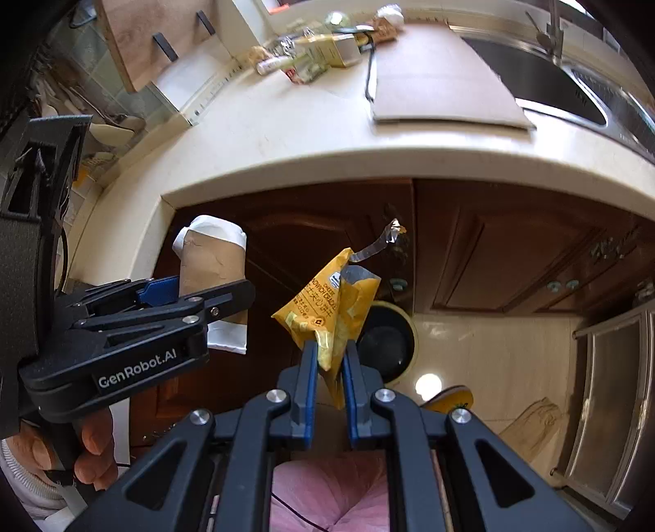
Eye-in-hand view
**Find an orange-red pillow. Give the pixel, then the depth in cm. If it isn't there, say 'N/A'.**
N/A

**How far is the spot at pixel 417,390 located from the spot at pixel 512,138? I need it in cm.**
80.7

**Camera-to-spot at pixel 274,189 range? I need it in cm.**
27.7

